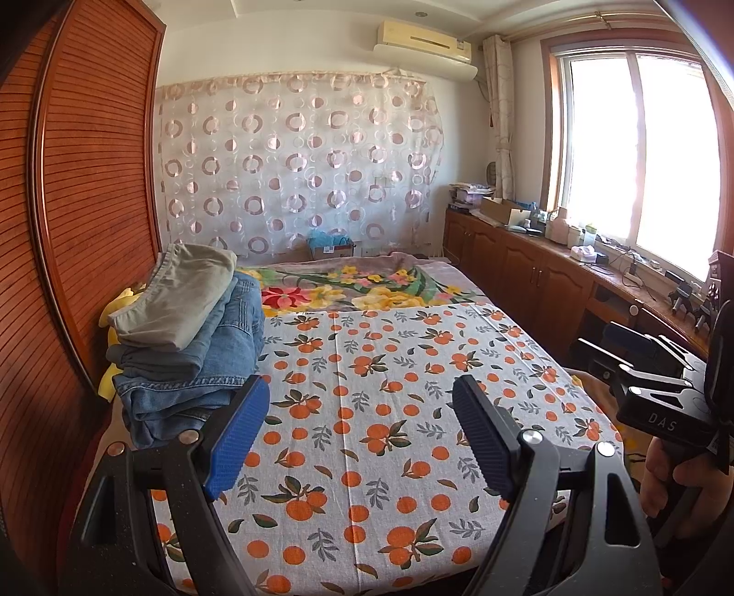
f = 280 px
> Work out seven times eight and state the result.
Fifty-six
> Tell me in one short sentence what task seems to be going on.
Someone seems to be folding and stacking clothes using hand-held grippers.
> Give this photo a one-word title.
Bedroom
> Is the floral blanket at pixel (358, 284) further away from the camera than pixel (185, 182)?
no
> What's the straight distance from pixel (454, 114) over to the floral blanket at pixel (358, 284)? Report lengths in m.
1.83
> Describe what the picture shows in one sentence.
A gripper's view of a room with a stack of folded clothes on a surface covered in orange-patterned fabric, beside a wooden slatted door and across from a bright window above a cluttered wooden counter.
